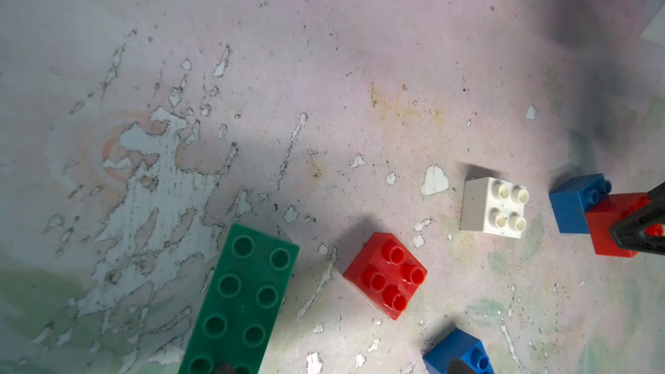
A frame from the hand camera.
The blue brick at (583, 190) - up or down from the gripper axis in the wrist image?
up
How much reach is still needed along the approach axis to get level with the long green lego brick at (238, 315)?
approx. 1.9 cm
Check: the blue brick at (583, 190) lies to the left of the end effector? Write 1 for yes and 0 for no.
0
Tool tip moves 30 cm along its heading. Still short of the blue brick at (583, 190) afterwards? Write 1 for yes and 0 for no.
0
